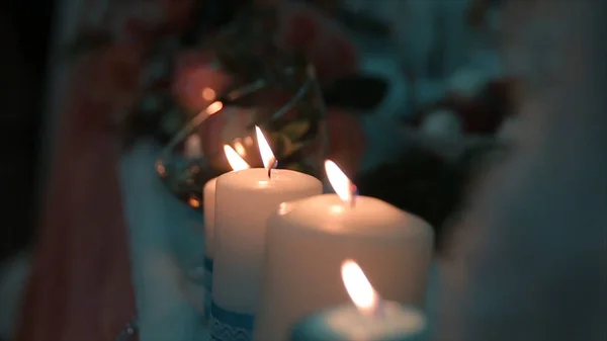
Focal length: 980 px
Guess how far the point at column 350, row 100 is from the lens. Around 0.920 m
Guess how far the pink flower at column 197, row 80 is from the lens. Around 0.936 m
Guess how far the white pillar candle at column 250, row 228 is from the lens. Around 0.552 m
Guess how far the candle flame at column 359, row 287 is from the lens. Around 0.459 m
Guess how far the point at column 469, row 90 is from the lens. Around 0.874 m
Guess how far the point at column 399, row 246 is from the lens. Around 0.473 m
